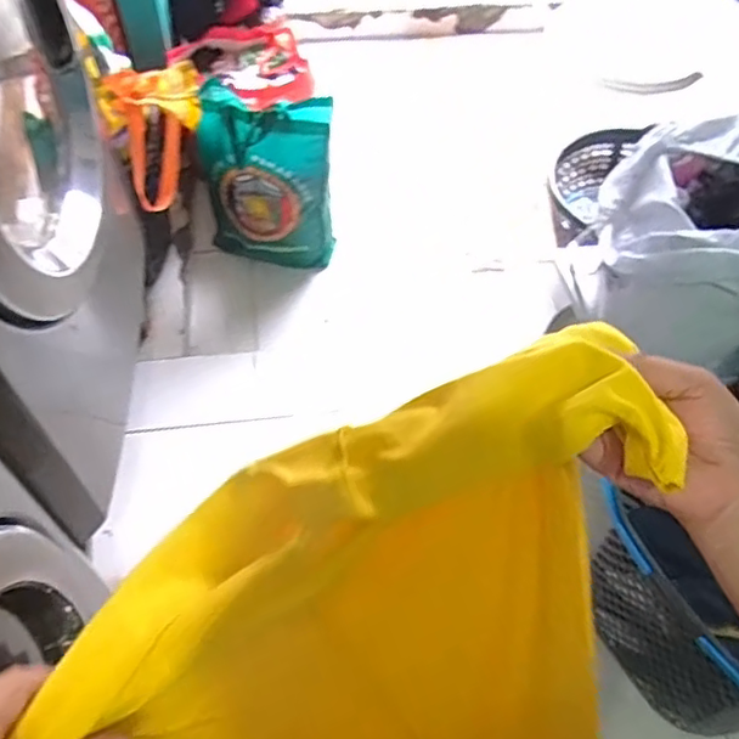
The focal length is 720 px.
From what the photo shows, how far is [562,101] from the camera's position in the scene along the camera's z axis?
6.431 feet

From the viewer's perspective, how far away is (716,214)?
111.5 centimetres

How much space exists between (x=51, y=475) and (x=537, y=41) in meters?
1.797

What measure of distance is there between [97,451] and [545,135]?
57.27 inches

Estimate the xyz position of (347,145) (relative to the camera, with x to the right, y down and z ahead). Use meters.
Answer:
(-0.068, -0.673, 2.148)

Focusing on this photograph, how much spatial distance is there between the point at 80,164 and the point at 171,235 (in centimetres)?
84.1

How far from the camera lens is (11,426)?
85.9 centimetres

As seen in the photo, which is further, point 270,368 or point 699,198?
point 270,368

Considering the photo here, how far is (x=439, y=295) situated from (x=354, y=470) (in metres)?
1.533

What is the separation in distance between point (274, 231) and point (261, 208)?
6.6 cm

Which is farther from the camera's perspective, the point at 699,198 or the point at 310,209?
the point at 310,209

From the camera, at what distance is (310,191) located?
5.633ft

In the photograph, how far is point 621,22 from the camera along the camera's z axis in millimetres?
1923

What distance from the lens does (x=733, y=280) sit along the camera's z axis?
1079 mm

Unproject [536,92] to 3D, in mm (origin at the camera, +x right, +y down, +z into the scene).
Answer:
(470, -778, 2014)

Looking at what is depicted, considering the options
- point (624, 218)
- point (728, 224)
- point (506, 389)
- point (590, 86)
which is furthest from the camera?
point (590, 86)

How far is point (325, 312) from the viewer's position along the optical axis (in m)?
1.832

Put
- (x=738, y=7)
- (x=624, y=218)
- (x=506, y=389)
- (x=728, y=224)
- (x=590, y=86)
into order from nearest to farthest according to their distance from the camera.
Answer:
(x=506, y=389) → (x=728, y=224) → (x=624, y=218) → (x=738, y=7) → (x=590, y=86)

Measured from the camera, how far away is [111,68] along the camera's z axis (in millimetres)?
1530

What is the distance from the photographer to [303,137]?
64.43 inches

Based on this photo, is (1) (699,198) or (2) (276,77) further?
(2) (276,77)

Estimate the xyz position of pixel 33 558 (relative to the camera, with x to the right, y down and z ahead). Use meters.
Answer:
(-0.380, 0.214, 0.809)

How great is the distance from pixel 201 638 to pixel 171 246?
1.683 metres
